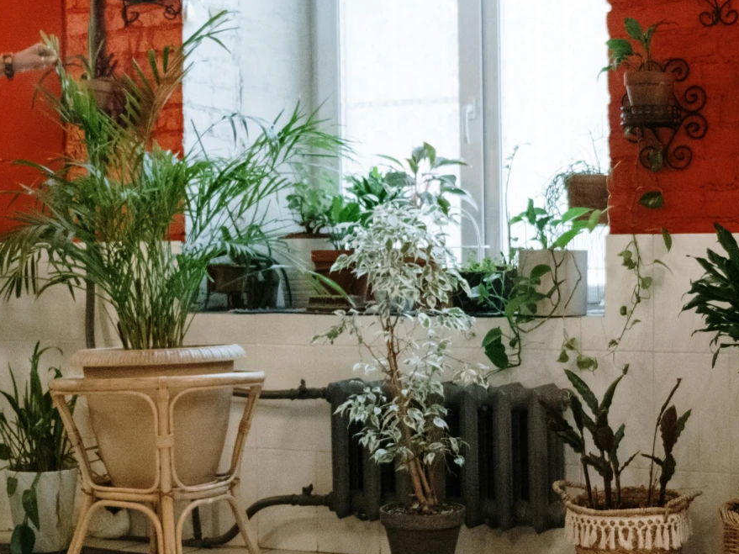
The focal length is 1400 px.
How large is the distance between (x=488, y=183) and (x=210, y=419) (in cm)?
131

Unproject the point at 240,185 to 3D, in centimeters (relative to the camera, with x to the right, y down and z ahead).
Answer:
(-34, -25, 384)

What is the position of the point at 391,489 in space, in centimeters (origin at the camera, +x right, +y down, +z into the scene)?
(7, 61, 400)

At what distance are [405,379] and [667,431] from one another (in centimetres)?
71

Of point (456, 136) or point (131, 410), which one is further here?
point (456, 136)

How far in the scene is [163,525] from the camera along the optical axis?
361cm

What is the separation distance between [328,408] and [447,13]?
54.5 inches

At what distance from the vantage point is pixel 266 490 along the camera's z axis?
14.4 feet

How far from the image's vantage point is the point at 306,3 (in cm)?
493

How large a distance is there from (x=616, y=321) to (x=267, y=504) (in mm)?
1245

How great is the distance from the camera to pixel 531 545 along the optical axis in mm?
3932

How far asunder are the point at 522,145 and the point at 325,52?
0.87 m

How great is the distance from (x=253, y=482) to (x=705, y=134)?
1.78 metres

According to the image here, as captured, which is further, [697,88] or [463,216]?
[463,216]

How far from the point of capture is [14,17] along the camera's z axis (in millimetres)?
4713

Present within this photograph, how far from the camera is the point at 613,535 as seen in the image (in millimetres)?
3339

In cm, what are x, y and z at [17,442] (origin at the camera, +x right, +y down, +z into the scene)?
(-105, 50, 431)

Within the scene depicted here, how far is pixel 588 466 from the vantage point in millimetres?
3615

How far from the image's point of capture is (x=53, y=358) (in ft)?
15.2

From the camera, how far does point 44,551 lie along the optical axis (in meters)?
4.22

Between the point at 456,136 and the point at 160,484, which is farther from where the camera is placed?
the point at 456,136
